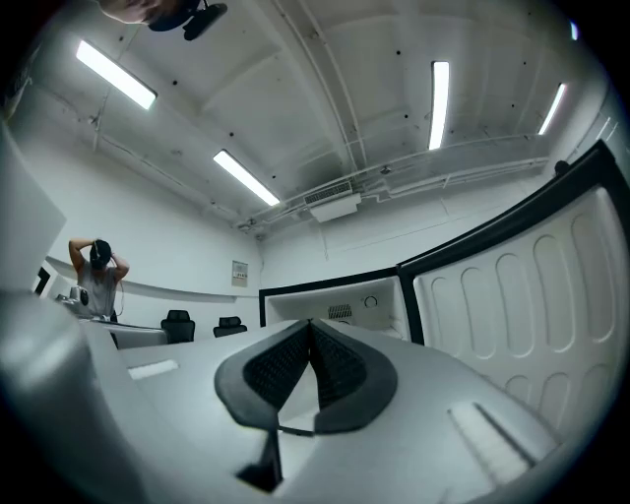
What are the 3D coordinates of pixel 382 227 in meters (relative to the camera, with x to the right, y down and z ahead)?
(1.386, -0.428, 2.843)

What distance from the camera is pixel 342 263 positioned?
3.016m

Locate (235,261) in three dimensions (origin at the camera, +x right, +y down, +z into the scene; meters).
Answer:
(-1.807, 0.286, 3.203)

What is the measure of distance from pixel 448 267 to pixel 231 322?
2.543 meters

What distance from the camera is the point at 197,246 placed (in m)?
2.404

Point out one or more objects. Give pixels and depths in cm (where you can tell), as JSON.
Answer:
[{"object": "fridge", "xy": [345, 310], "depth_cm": 54.8}, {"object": "door", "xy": [532, 296]}]

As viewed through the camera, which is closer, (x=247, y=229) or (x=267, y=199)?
(x=267, y=199)

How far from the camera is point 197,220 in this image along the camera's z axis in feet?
8.183

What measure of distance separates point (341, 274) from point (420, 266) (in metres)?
2.771

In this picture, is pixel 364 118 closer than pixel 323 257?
Yes

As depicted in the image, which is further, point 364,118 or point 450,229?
point 450,229

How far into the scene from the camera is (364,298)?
54.0 centimetres

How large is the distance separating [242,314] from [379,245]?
3281 millimetres

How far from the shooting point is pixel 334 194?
258.2 centimetres

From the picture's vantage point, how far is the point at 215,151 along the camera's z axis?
71.12 inches

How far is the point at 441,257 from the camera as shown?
216 millimetres

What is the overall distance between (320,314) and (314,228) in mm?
3030

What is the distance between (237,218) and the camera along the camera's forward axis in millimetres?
3189
